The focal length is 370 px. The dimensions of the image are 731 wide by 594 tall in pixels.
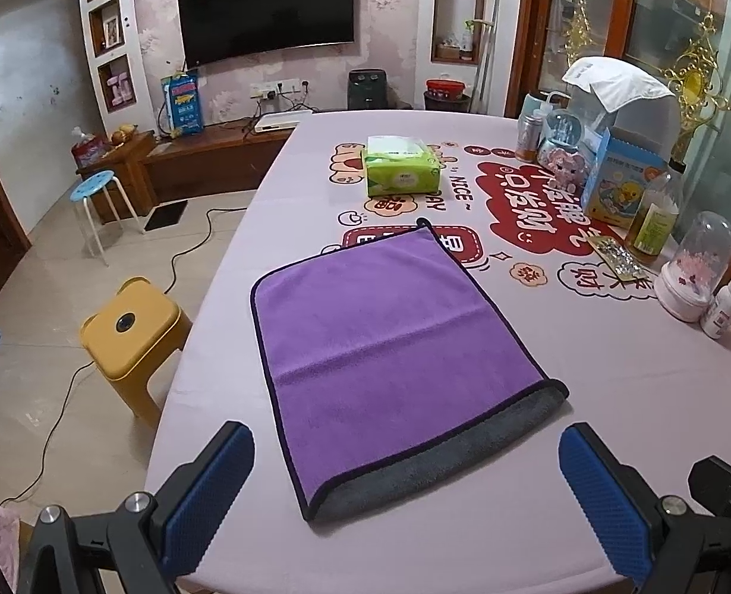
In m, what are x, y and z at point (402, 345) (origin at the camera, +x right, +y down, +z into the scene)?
(0.042, 0.055, 0.416)

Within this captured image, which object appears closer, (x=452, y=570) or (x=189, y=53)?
(x=452, y=570)

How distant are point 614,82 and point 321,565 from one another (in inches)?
37.27

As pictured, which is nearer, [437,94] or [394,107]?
[437,94]

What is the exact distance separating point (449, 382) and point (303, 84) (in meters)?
2.27

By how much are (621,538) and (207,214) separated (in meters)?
2.31

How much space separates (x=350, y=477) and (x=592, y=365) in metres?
0.32

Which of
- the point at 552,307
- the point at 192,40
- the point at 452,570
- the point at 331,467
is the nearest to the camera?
the point at 452,570

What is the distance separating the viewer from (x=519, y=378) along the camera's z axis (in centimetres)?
37.6

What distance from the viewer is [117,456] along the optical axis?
3.374ft

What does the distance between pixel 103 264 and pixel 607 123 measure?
2.45 m

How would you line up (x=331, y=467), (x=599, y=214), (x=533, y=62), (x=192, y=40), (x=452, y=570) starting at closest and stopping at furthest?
(x=452, y=570) → (x=331, y=467) → (x=599, y=214) → (x=533, y=62) → (x=192, y=40)

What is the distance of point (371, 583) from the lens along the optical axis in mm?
242

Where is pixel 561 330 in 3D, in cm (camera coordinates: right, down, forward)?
(25.3, 4.1, 42.3)

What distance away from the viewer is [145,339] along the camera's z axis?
2.743 feet

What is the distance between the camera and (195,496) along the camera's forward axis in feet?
0.24

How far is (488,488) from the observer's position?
0.30m

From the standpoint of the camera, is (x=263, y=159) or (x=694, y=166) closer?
(x=694, y=166)

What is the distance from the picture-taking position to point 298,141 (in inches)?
34.30

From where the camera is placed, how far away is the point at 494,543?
258mm

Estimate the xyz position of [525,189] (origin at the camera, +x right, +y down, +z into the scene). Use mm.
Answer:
(322, -225, 675)

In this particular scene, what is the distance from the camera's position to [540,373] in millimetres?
378

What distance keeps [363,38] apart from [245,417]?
7.367 ft
